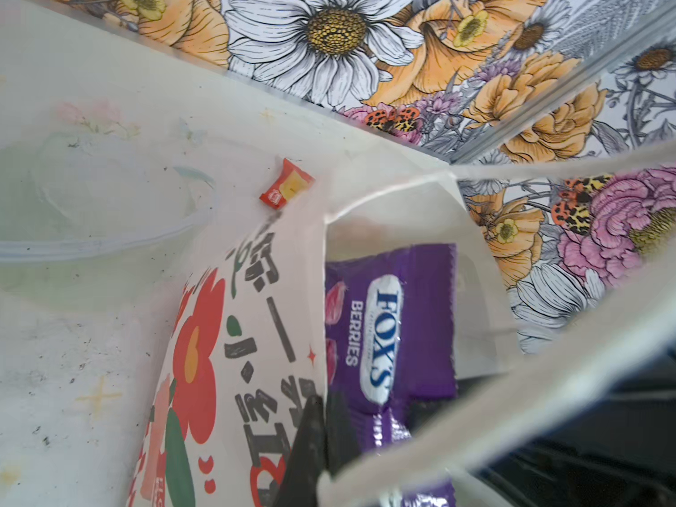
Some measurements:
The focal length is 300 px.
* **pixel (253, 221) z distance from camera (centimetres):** 41.9
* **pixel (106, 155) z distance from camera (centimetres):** 33.2
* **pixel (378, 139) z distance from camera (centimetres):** 69.8
